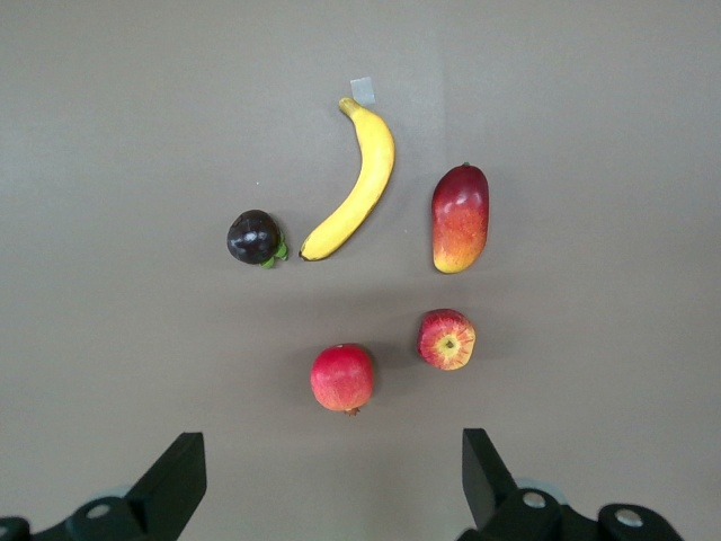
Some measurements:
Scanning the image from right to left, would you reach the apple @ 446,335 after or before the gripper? Before.
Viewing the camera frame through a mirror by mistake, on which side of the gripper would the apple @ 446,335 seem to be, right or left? Left.
